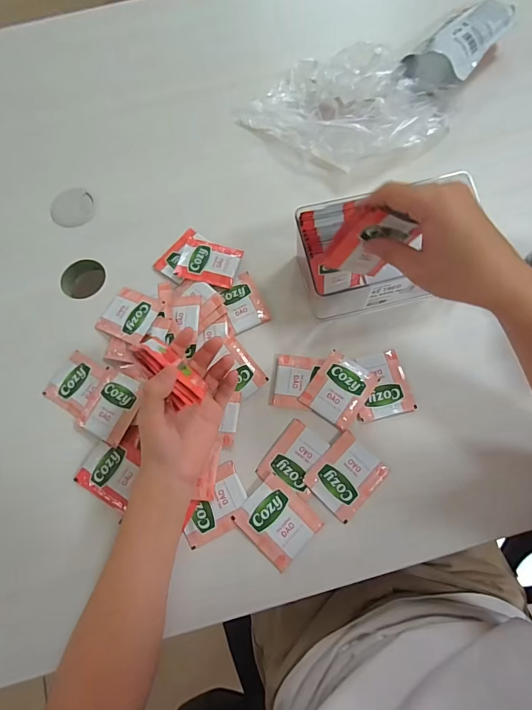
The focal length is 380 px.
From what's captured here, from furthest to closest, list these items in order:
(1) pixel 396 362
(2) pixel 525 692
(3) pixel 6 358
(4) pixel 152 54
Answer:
(4) pixel 152 54
(3) pixel 6 358
(1) pixel 396 362
(2) pixel 525 692

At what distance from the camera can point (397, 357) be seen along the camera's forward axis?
1.463 ft

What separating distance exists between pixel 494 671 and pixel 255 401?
1.049 ft

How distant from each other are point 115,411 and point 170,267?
0.20 metres

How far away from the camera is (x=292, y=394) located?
1.434ft

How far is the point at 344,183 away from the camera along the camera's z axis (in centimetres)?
54.3

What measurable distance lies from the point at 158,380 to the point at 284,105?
0.48m

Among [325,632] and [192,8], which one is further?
[192,8]

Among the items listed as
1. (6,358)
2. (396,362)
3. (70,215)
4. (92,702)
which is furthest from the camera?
(6,358)

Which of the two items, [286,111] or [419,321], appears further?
[286,111]

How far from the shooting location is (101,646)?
324 millimetres

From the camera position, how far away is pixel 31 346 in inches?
29.05

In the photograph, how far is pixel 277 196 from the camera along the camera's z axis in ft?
1.80

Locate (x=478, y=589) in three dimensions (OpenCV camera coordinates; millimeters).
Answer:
(278, 307, 468)

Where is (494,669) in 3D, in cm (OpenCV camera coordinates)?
(18.6, 25.7, 28.8)

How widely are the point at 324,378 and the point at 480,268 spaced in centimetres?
21.0

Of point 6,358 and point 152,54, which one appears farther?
point 152,54

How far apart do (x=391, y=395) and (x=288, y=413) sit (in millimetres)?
121

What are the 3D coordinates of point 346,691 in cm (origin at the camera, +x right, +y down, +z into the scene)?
(7.7, 32.0, 33.9)

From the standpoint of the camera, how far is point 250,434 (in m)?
0.43

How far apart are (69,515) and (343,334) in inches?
28.72

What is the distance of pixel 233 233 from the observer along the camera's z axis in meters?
0.53

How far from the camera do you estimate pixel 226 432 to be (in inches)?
16.76
